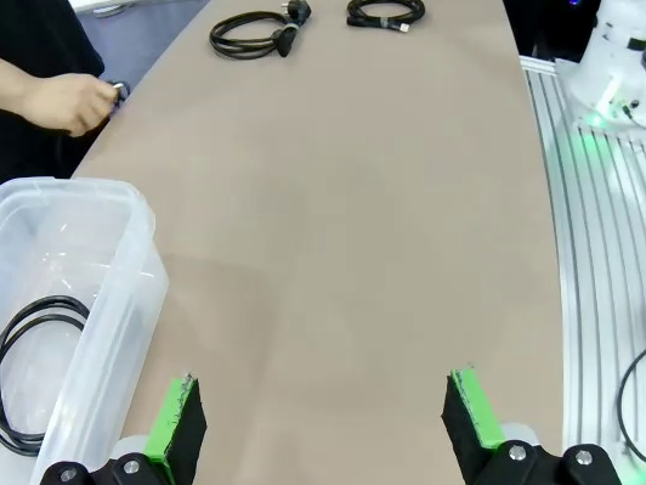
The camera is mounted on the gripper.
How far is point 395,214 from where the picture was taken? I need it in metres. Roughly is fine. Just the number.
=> 0.45
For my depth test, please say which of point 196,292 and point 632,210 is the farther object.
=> point 632,210
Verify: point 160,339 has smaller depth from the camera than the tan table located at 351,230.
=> Yes
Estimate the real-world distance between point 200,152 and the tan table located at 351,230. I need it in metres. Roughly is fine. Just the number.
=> 0.22
